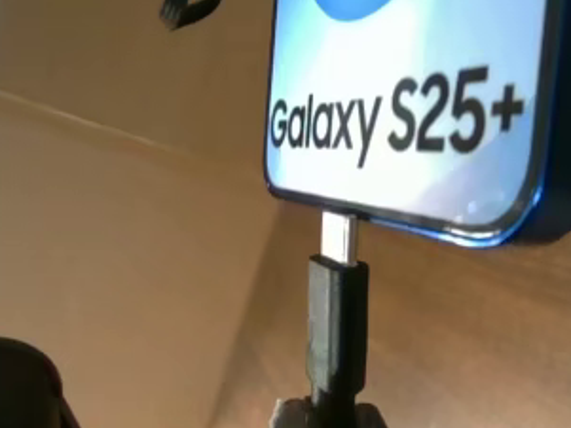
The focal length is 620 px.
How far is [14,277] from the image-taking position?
2.670 feet

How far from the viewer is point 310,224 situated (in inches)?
30.48

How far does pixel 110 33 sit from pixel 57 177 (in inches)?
7.65

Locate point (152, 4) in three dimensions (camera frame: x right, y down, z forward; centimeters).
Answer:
(-16.9, -27.0, 80.7)

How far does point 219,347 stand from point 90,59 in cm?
42.8

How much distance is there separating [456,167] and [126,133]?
797mm

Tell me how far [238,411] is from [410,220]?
798mm

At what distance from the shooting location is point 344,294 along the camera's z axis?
0.284 ft

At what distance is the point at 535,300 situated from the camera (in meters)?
0.397

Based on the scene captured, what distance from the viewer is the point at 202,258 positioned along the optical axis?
871 mm

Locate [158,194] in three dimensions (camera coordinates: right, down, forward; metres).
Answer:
(-0.167, -0.027, 0.841)

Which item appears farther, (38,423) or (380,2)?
(38,423)

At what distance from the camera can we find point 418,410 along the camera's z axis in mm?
481

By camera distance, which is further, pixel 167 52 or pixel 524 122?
pixel 167 52

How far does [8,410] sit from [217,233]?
628mm

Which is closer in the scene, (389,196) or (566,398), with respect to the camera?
(389,196)

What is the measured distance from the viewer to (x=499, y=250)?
444 mm

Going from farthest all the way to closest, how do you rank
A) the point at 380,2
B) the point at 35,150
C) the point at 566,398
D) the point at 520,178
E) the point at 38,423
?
the point at 35,150, the point at 566,398, the point at 38,423, the point at 380,2, the point at 520,178

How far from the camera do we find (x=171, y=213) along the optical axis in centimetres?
85.0

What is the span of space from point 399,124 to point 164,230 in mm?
801

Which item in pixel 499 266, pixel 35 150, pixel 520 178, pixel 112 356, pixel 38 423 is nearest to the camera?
pixel 520 178

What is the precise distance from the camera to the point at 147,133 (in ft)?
2.710

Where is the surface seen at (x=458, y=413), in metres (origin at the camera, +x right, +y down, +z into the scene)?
(0.126, 0.145, 0.438)
